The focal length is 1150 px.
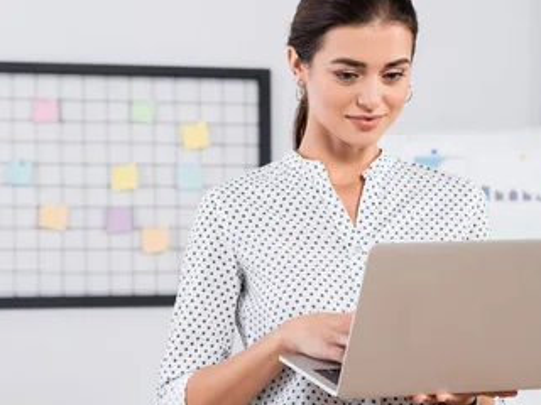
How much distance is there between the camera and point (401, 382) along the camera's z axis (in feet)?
3.92

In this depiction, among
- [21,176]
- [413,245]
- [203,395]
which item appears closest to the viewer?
[413,245]

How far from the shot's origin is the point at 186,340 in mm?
1389

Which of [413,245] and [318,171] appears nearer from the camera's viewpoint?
[413,245]

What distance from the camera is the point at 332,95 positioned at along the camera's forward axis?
4.50 feet

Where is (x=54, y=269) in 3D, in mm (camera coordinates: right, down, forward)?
(-559, 174, 2957)

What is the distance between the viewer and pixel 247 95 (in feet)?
10.2

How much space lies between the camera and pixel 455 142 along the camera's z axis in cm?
298

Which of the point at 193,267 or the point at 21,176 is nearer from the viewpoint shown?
the point at 193,267

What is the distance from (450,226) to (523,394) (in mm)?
1570

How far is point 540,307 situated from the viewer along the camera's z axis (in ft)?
3.98

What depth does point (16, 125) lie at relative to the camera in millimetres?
2941

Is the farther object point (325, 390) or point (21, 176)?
point (21, 176)

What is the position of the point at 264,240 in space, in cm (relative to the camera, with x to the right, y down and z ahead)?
(-1, 5, 141)

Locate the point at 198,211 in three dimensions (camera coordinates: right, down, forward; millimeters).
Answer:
(-89, 12, 1425)

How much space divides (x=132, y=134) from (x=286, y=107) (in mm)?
434

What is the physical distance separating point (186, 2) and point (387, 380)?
80.4 inches

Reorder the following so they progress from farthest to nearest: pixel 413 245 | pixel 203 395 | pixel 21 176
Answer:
pixel 21 176
pixel 203 395
pixel 413 245

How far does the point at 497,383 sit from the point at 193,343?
0.37 m

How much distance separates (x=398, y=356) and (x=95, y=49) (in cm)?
200

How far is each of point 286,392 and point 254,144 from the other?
1.80 m

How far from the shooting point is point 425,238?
1405 mm

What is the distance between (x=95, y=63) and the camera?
9.82 feet
